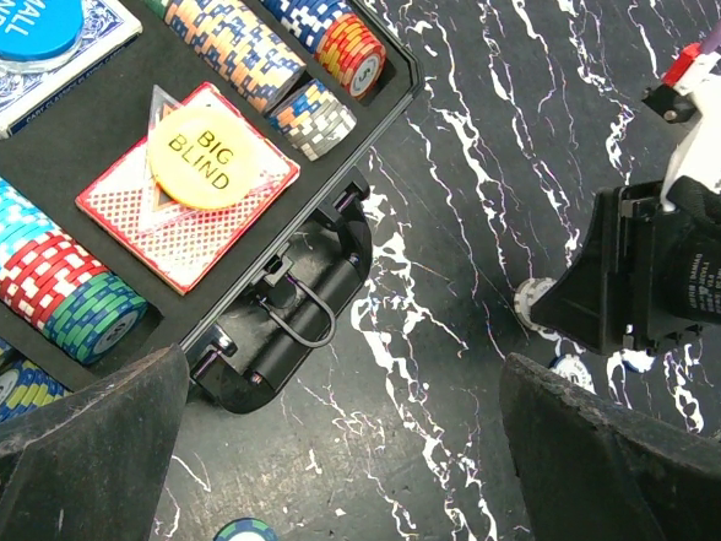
The estimated width of the yellow button is 5 centimetres.
